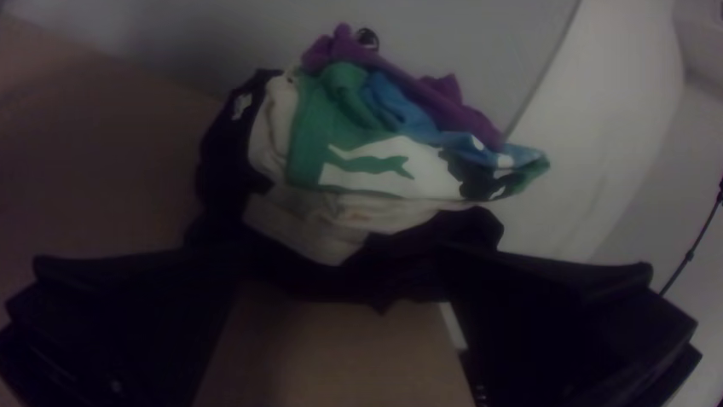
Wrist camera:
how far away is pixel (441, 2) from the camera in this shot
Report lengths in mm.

The distance from the camera to pixel (441, 2) is 528mm.

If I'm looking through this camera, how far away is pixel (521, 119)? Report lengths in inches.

Measured from the camera, pixel (521, 119) is 27.8in away.

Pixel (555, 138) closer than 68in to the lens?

yes

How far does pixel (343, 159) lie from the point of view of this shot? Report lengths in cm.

Measured from the camera, pixel (343, 159) is 18.8cm away.

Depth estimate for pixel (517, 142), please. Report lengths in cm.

The estimated depth of pixel (517, 142) from the camera is 74.7cm.

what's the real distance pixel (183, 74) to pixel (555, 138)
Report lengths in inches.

The straight-line distance between pixel (183, 74) and pixel (555, 138) is 41.4in.

